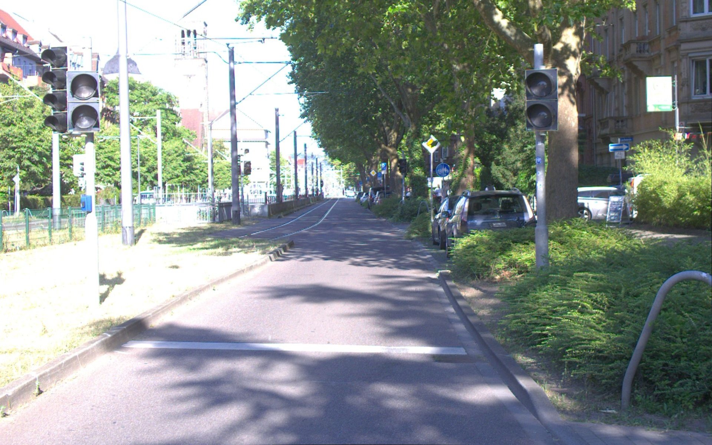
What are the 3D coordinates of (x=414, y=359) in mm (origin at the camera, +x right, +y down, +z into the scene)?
(551, 1287, 11607)

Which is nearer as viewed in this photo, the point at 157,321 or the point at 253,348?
the point at 253,348

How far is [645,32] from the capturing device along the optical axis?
63636mm

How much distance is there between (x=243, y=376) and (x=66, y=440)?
8.86 ft

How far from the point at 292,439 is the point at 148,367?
3.12 m

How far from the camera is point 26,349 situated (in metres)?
10.9

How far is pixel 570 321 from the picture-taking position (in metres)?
10.2

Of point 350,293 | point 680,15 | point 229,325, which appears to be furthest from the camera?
point 680,15

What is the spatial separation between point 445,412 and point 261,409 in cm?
128

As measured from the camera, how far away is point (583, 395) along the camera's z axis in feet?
31.2

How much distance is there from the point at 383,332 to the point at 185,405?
4.74m

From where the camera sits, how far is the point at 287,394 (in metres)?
9.53

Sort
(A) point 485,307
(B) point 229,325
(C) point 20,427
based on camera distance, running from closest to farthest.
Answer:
(C) point 20,427 < (B) point 229,325 < (A) point 485,307

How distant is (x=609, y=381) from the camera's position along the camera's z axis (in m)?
9.89

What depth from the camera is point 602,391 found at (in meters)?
9.64

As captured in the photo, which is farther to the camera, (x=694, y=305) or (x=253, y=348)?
(x=253, y=348)

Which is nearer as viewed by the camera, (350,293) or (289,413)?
(289,413)

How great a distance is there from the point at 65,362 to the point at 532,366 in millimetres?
3790

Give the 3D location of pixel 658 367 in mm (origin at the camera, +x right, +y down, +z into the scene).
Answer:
(2121, 1034, 8850)

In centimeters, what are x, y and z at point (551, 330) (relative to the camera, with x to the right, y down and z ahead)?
(192, 108, 1231)

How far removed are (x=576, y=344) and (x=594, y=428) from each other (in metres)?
2.59

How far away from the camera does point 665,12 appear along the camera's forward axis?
63.1 metres

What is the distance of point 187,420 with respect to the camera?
8.40m
